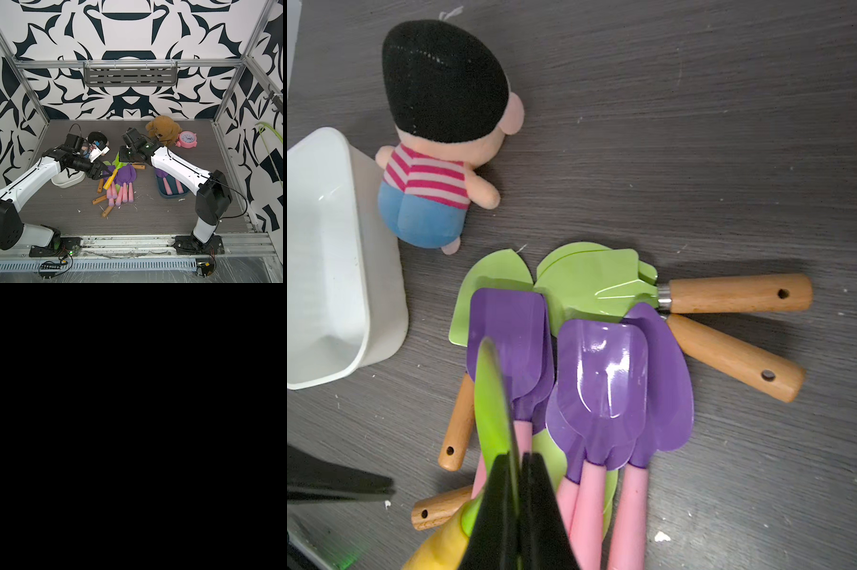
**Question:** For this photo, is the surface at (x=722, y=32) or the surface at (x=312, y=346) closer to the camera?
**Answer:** The surface at (x=722, y=32).

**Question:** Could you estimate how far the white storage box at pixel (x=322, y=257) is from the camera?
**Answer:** ~380 mm.

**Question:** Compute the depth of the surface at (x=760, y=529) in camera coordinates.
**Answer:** ~233 mm.

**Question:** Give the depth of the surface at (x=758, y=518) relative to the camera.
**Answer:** ~234 mm.

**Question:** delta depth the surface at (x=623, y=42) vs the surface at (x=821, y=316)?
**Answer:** ~55 mm.

